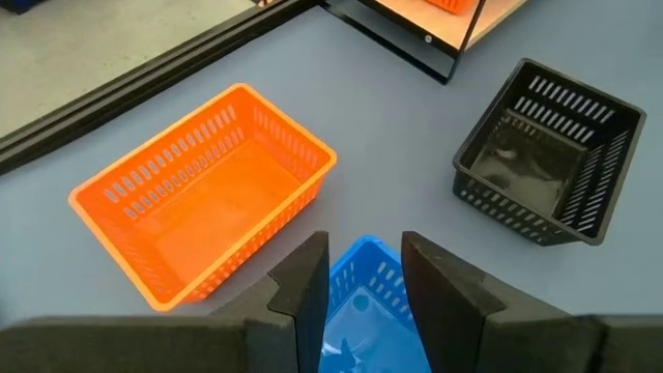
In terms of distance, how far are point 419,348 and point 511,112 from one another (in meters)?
0.254

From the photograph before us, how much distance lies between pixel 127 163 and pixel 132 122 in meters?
0.116

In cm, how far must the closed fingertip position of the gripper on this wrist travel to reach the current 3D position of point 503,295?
5.1

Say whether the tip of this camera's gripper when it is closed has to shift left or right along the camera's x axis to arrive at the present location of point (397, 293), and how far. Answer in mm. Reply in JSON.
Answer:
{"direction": "right", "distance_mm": 33}

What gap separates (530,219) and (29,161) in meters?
0.433

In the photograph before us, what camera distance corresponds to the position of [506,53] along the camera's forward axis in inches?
15.80

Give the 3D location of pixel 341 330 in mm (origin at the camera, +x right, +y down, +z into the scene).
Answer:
(5, 100, 238)

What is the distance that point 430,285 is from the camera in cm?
8.0

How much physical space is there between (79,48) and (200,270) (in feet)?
6.412

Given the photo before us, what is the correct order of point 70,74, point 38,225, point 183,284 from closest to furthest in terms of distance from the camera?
1. point 183,284
2. point 38,225
3. point 70,74

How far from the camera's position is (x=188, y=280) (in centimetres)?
25.4

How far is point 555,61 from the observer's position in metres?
0.397

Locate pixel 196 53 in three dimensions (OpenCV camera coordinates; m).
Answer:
(-0.148, -0.146, 0.358)

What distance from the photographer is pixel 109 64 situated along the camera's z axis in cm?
159.0

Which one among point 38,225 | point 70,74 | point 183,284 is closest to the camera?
point 183,284

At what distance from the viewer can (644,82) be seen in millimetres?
385

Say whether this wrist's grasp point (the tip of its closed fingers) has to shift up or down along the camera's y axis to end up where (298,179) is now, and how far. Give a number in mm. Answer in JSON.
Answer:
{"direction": "up", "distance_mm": 28}

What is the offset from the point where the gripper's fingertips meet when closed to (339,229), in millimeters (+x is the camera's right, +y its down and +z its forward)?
(-6, 14, 173)

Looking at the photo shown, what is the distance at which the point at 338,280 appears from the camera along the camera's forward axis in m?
0.214

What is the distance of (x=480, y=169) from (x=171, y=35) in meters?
1.858

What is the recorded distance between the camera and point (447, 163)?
1.049 ft

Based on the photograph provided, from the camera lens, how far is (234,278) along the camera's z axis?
0.260 m

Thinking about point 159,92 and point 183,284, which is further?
point 159,92

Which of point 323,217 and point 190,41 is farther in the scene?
point 190,41

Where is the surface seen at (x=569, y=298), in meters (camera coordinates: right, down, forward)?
(0.183, 0.085, 0.259)

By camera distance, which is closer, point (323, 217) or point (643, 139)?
point (323, 217)
